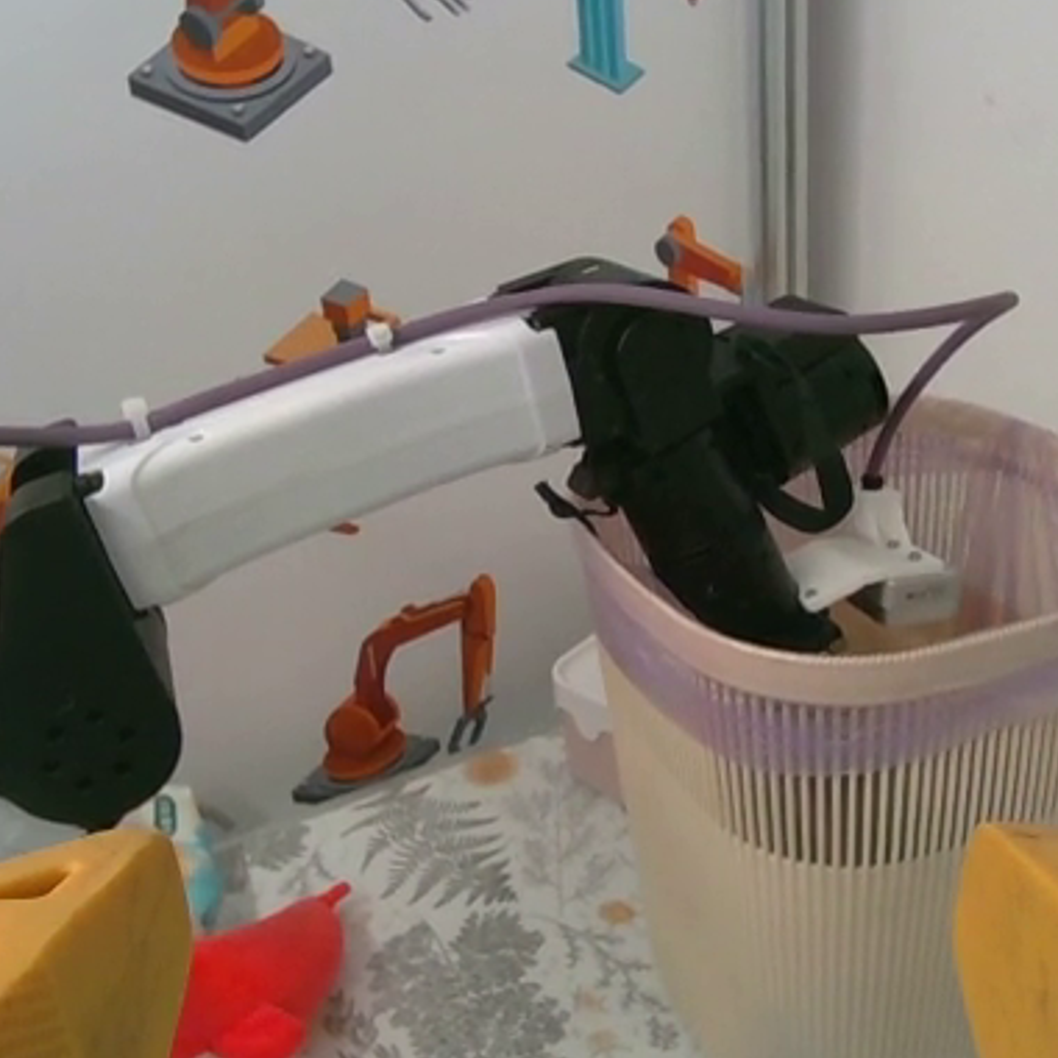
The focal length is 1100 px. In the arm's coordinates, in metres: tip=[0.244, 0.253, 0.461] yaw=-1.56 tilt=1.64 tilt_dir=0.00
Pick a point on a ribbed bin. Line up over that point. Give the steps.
Ribbed bin: at (897, 792)
Spot straight below the gripper: below the picture
Error right in the picture ≈ 0.114 m
Error up in the picture ≈ 0.268 m
Picture right, in the arm's axes = (cos(yaw), sin(yaw)) = (cos(-1.56), sin(-1.56)) = (0.011, -1.000)
Picture up, in the arm's axes = (-sin(yaw), cos(yaw)) = (1.000, 0.011)
Move = error right × picture right + error up × picture up = 0.114 × (0.011, -1.000) + 0.268 × (1.000, 0.011) = (0.269, -0.111) m
Goal = tip + move = (0.244, 0.253) + (0.269, -0.111) = (0.513, 0.142) m
Distance to move = √(0.269² + (-0.111)²) = 0.291 m
Already lined up (within 0.02 m)? 0.291 ≥ 0.02, so no
